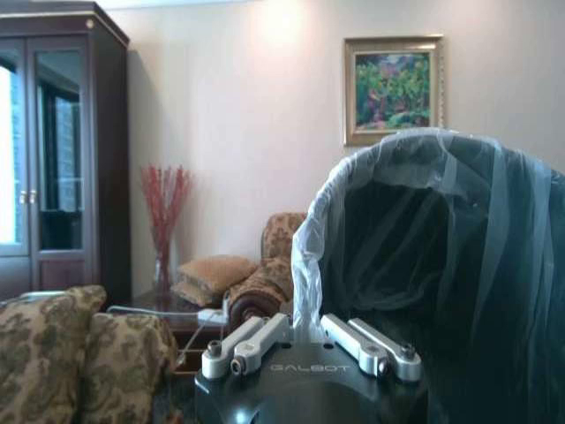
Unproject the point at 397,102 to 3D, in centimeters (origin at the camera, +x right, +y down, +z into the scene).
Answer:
(95.1, -71.9, 242.2)

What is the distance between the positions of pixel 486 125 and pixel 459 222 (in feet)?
8.868

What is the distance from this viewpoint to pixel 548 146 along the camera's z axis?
2.383m

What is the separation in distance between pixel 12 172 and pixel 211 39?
1.668 meters

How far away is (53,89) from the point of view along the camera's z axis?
210.2 cm

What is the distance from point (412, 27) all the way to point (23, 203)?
3.199 metres

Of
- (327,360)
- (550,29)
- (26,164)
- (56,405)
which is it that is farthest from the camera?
(550,29)

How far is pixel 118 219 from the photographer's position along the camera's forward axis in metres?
2.284

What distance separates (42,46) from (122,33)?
21.46 inches

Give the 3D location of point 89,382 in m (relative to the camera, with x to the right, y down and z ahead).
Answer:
(-0.633, 0.404, 0.920)

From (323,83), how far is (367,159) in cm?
234.9

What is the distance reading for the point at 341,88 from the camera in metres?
2.436

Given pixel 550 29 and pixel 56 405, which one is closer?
pixel 56 405

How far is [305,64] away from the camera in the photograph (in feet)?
8.012

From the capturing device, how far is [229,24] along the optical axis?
245.8 cm

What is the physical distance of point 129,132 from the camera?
2.469 meters

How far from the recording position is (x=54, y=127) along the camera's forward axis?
2.109 metres

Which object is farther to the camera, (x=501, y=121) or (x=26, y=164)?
(x=501, y=121)

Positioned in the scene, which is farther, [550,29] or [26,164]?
[550,29]

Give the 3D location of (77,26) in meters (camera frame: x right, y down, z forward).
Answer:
(-1.483, -1.009, 2.031)

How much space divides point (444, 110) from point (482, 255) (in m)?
2.550

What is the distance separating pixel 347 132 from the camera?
2435mm

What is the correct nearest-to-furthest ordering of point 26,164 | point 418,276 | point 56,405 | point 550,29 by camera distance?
point 418,276 → point 56,405 → point 26,164 → point 550,29
